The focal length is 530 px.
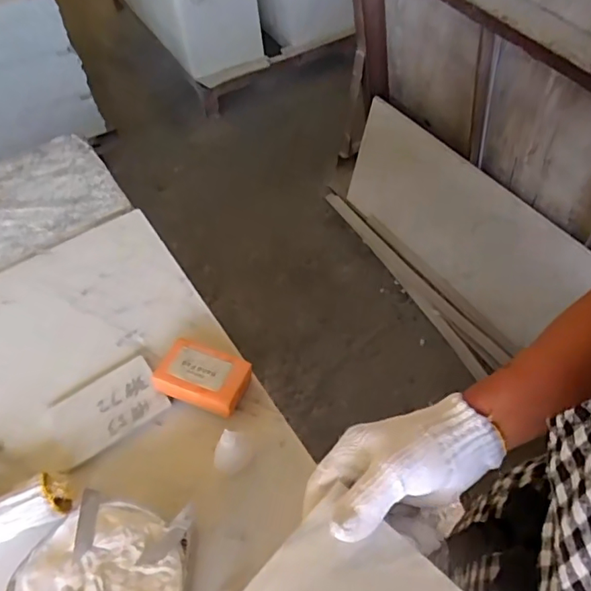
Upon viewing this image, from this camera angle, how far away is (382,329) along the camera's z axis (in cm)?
154.3

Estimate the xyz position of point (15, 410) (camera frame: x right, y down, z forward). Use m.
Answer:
(-0.310, 0.125, 0.602)

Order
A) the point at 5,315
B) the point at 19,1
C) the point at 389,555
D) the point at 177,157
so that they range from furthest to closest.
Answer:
the point at 177,157 → the point at 19,1 → the point at 5,315 → the point at 389,555

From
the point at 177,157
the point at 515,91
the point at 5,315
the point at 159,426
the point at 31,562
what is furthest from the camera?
the point at 177,157

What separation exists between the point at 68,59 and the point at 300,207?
2.819 feet

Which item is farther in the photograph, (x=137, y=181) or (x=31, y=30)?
(x=137, y=181)

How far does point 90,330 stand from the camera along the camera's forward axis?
664 mm

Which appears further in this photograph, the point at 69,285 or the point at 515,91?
the point at 515,91

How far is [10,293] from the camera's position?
698 millimetres

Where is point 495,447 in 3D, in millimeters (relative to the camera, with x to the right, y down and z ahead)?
(144, 109, 395)

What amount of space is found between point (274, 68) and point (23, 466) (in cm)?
182.3

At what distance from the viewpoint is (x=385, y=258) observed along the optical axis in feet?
5.473

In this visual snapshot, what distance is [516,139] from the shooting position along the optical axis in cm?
123.6

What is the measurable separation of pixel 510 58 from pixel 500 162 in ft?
1.162

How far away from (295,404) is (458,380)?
446 millimetres

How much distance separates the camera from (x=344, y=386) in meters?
1.468

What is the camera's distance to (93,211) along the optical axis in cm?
78.9

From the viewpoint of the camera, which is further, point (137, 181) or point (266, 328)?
point (137, 181)

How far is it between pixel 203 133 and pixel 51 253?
4.202 ft

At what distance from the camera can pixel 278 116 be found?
178.9 cm

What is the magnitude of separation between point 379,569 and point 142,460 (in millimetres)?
311

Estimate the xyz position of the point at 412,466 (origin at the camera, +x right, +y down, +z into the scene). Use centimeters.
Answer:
(7.9, 11.4, 37.0)

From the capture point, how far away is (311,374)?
149.0 centimetres
